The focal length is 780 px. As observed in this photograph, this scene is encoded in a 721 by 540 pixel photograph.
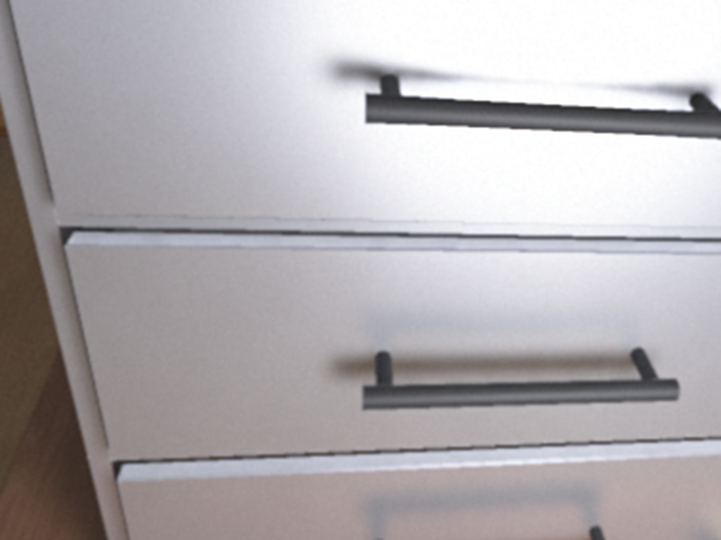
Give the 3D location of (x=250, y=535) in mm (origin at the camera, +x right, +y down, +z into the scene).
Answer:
(-57, 145, 439)

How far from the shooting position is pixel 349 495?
42.6cm

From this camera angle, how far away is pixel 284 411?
39.5 cm

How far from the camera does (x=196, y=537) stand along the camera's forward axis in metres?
0.438

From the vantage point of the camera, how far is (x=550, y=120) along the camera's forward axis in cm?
28.1

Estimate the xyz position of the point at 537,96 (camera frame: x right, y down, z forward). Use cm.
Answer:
(7.2, -7.1, 31.3)

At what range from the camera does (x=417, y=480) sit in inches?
16.60

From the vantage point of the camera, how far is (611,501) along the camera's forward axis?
435mm

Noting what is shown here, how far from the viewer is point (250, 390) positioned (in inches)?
15.29

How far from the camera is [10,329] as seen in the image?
2.004m

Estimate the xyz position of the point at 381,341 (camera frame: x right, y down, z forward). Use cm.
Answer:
(1.1, 3.4, 37.4)

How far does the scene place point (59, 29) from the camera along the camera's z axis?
30.5 centimetres
